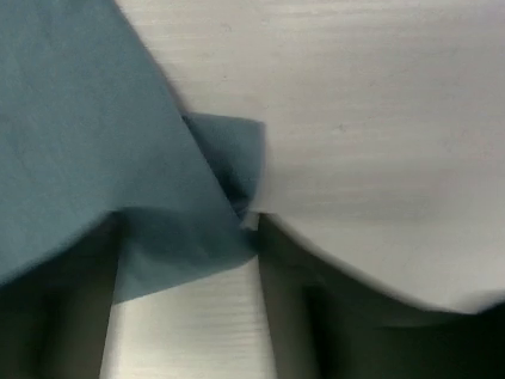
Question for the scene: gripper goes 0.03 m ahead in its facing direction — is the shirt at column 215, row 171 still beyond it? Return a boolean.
False
